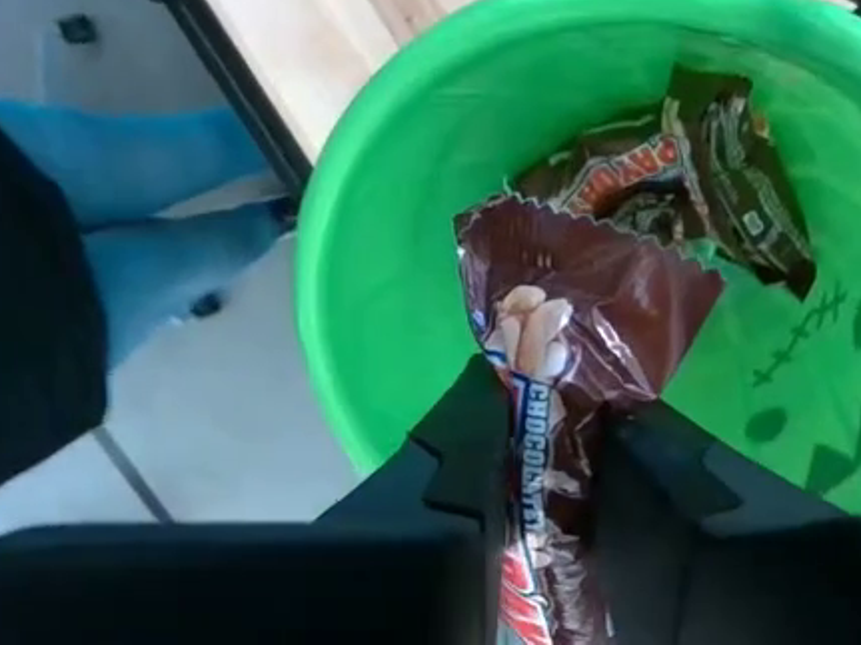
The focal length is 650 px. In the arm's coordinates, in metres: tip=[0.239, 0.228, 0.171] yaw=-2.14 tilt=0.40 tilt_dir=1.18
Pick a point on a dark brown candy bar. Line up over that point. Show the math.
Dark brown candy bar: pixel (758, 216)
Spot straight below the gripper: (557, 391)
Error right in the image ≈ 0.026 m
Error up in the image ≈ -0.009 m, ignoring height (the point only appears above the landing spot because of the viewpoint)
Image right, in the arm's axes = (cos(yaw), sin(yaw)) = (cos(-2.14), sin(-2.14)) = (-0.539, -0.842)
Image up, in the arm's axes = (-sin(yaw), cos(yaw)) = (0.842, -0.539)
Move = error right · image right + error up · image up = 0.026 · (-0.539, -0.842) + (-0.009) · (0.842, -0.539) = (-0.022, -0.017) m
Target = tip + move = (0.239, 0.228) + (-0.022, -0.017) = (0.217, 0.211) m
Length of the move = √((-0.022)² + (-0.017)²) = 0.028 m
Lined up before the move (within 0.02 m)? 0.028 ≥ 0.02, so no
